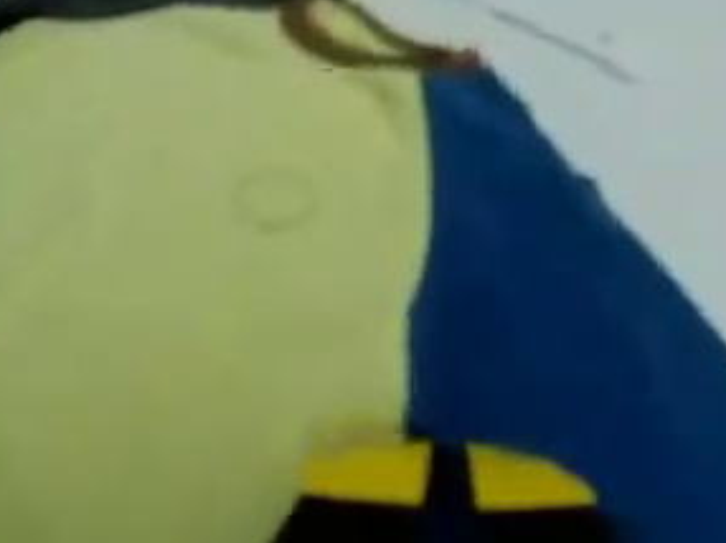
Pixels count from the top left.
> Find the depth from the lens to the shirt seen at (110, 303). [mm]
169 millimetres
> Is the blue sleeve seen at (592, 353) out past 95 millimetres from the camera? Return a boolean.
true
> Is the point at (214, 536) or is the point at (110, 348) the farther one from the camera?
the point at (110, 348)
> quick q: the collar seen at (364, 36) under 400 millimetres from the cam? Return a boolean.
true
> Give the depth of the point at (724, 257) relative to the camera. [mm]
194 millimetres
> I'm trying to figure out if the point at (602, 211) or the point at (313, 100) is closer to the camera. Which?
the point at (602, 211)
